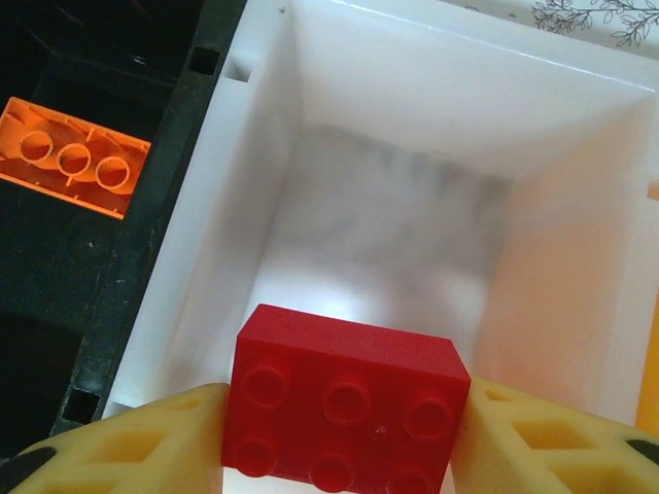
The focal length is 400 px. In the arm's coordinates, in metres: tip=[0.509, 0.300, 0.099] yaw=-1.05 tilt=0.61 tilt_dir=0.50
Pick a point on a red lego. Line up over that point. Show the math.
Red lego: pixel (344, 407)
Spot straight below the gripper: (337, 399)
Error right in the image ≈ 0.001 m
Error up in the image ≈ 0.002 m
Image right, in the arm's axes = (cos(yaw), sin(yaw)) = (cos(-1.05), sin(-1.05)) = (0.498, -0.867)
Image up, in the arm's axes = (-sin(yaw), cos(yaw)) = (0.867, 0.498)
Move = error right * image right + error up * image up = 0.001 * (0.498, -0.867) + 0.002 * (0.867, 0.498) = (0.002, 0.000) m
Target = tip + move = (0.509, 0.300) + (0.002, 0.000) = (0.511, 0.300) m
Length of the move = sqrt(0.002^2 + 0.000^2) = 0.002 m
Already lined up (within 0.02 m)? 0.002 < 0.02, so yes
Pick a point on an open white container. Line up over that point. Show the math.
Open white container: pixel (411, 92)
Spot straight below the gripper: (337, 399)
Error right in the image ≈ 0.028 m
Error up in the image ≈ 0.098 m
Image right, in the arm's axes = (cos(yaw), sin(yaw)) = (cos(-1.05), sin(-1.05)) = (0.498, -0.867)
Image up, in the arm's axes = (-sin(yaw), cos(yaw)) = (0.867, 0.498)
Move = error right * image right + error up * image up = 0.028 * (0.498, -0.867) + 0.098 * (0.867, 0.498) = (0.099, 0.025) m
Target = tip + move = (0.509, 0.300) + (0.099, 0.025) = (0.608, 0.325) m
Length of the move = sqrt(0.099^2 + 0.025^2) = 0.102 m
Already lined up (within 0.02 m)? 0.102 >= 0.02, so no
